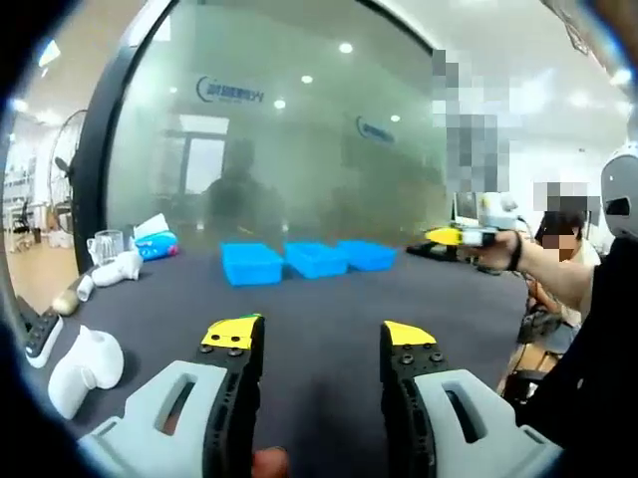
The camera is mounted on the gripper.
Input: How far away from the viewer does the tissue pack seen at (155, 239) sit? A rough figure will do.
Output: 424 mm
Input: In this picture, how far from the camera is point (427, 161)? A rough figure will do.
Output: 1086 mm
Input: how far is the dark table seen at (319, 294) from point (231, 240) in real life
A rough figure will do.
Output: 386 mm
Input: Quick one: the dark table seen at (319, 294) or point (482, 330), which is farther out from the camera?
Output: the dark table seen at (319, 294)
